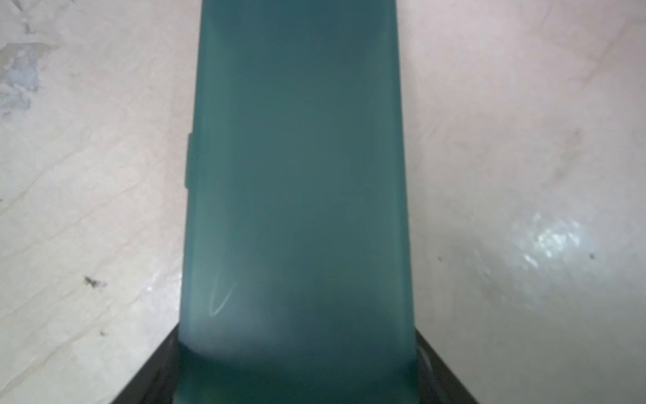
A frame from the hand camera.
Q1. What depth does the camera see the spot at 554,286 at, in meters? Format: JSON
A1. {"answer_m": 0.109}

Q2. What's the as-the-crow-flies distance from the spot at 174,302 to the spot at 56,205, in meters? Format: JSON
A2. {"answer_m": 0.068}

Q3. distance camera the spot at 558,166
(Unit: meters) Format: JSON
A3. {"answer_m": 0.114}

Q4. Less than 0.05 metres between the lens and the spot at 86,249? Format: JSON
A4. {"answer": false}

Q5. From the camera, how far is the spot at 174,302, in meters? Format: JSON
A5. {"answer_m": 0.104}

